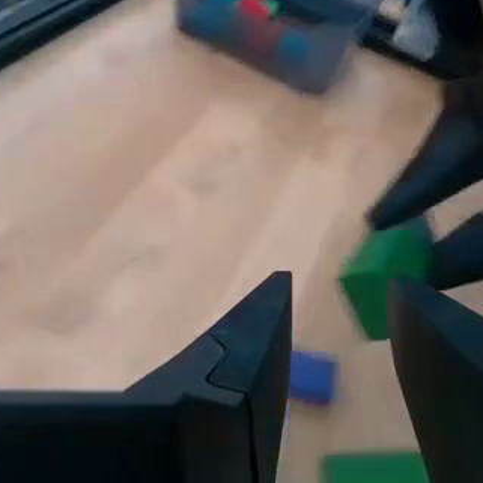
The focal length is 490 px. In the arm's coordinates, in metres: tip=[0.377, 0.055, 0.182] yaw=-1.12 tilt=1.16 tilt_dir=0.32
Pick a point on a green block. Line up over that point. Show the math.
Green block: at (391, 256)
Going straight down, the gripper lands: below the image
Error right in the image: about 0.029 m
Error up in the image: about 0.040 m
Image right, in the arm's axes = (cos(yaw), sin(yaw)) = (cos(-1.12), sin(-1.12)) = (0.436, -0.900)
Image up, in the arm's axes = (-sin(yaw), cos(yaw)) = (0.900, 0.436)
Move = error right * image right + error up * image up = 0.029 * (0.436, -0.900) + 0.040 * (0.900, 0.436) = (0.049, -0.009) m
New position = tip + move = (0.377, 0.055) + (0.049, -0.009) = (0.426, 0.046) m
Distance to move = sqrt(0.049^2 + (-0.009)^2) = 0.050 m
Lined up already (within 0.02 m)? 0.050 >= 0.02, so no
